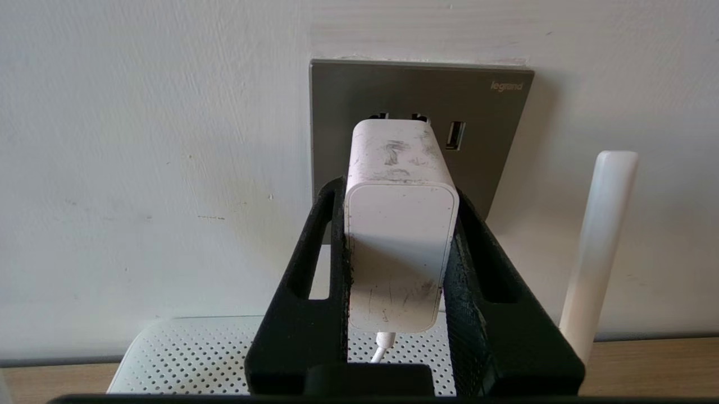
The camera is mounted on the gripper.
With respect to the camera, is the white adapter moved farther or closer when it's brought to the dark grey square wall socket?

farther

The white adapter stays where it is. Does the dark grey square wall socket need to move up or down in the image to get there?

down

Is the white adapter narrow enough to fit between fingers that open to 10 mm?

No

